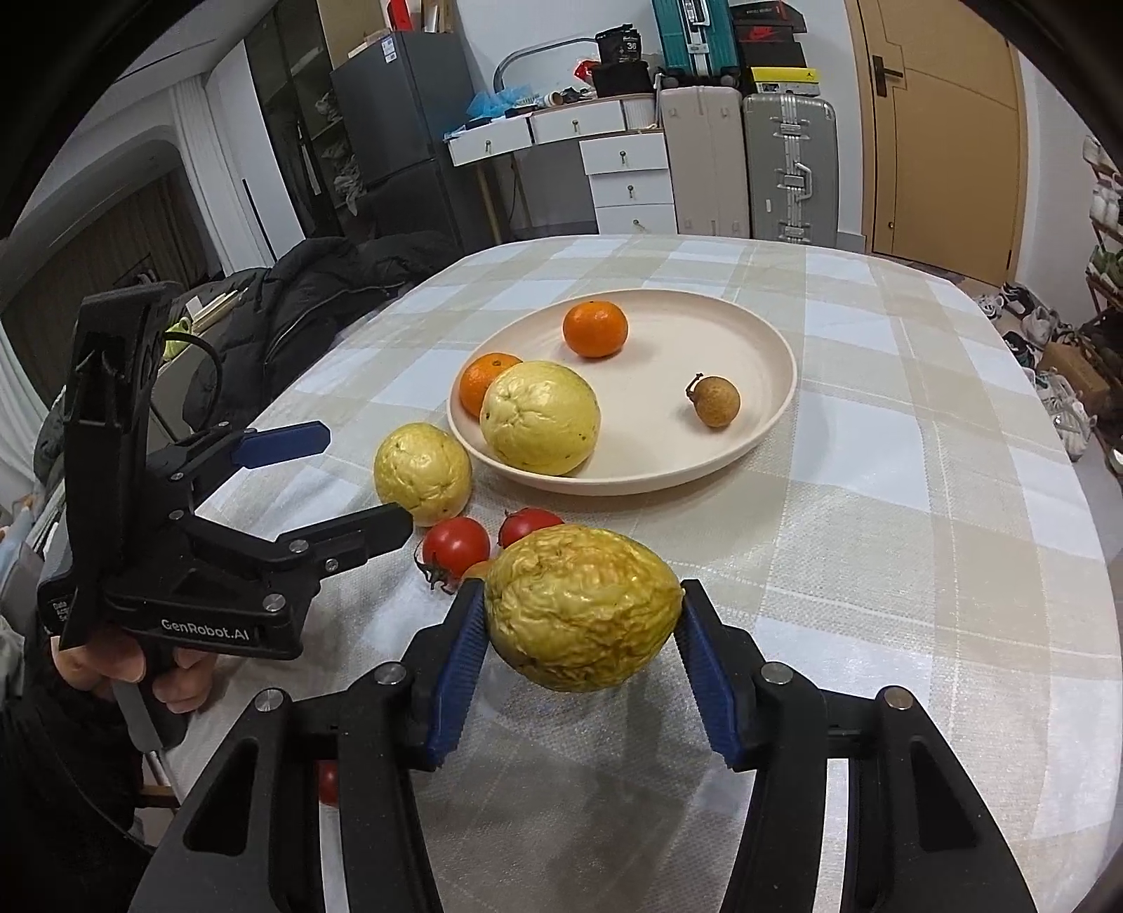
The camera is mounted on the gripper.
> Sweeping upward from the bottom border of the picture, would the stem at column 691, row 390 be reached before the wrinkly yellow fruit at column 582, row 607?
No
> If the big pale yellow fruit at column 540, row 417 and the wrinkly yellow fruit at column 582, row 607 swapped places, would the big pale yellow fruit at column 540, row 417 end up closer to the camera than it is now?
Yes
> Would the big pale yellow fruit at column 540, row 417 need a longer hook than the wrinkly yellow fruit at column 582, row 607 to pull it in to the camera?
Yes
